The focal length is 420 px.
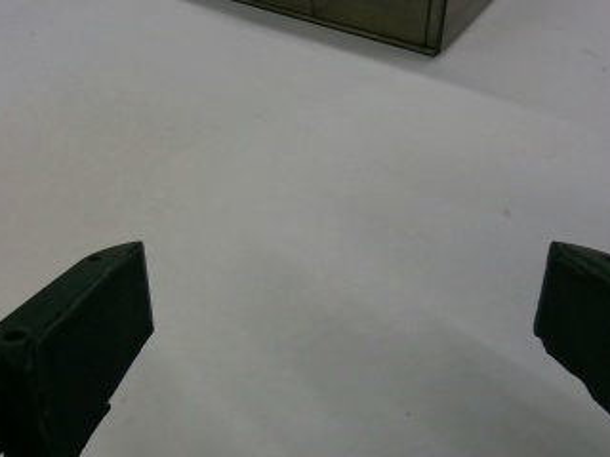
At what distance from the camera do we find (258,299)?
5.63 inches

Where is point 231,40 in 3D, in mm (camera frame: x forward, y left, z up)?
(246, 44, 112)

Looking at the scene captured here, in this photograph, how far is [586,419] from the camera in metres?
0.110

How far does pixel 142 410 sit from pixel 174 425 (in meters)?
0.012

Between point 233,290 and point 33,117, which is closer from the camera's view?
point 233,290

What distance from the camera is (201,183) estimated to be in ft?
0.589

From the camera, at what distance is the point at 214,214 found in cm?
16.8

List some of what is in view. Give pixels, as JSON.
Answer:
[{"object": "box", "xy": [368, 14]}]

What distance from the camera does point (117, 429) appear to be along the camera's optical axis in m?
0.124

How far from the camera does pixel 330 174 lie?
0.173 m

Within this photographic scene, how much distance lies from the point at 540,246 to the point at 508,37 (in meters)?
0.130

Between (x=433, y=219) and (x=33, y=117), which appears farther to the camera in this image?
(x=33, y=117)

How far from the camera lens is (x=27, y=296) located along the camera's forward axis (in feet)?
0.513

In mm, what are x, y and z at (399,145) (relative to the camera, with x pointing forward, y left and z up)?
(177, -40, 35)

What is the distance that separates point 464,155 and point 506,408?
0.322 ft

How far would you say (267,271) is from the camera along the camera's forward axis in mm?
149

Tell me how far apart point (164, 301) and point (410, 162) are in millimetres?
110

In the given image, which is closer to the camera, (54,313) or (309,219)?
(54,313)
